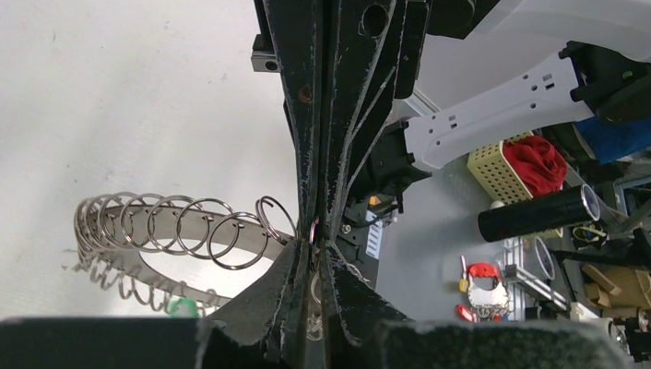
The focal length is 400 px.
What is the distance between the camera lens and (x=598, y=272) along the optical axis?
3.411m

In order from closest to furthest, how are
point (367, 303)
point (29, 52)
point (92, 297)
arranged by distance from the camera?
point (367, 303), point (92, 297), point (29, 52)

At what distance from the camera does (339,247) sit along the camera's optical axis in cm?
58.9

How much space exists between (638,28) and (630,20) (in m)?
0.013

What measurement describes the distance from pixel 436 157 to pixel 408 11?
380 millimetres

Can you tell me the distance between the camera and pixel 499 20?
0.275 m

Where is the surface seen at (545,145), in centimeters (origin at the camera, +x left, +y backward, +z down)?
(-54.2, -99.4, -9.6)

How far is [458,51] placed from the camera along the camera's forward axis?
74.7 centimetres

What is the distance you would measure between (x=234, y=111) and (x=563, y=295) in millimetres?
944

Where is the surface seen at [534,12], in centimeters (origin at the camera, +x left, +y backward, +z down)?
(-14.5, -28.3, -11.9)

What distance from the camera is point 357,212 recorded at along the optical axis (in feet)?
2.046

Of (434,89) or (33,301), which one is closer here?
(33,301)

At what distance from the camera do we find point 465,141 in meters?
0.494

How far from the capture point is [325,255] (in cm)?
12.2

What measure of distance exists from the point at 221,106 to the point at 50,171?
21.7 cm

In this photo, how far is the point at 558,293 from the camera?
1.003 meters

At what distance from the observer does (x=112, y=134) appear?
1.402 ft

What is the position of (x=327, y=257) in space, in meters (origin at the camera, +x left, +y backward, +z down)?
(-0.001, -0.119, 0.022)

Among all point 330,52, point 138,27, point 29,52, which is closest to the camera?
point 330,52

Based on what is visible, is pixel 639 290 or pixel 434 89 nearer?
pixel 434 89

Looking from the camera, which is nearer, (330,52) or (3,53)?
(330,52)

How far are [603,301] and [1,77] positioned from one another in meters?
4.107

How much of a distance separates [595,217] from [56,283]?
2.720ft
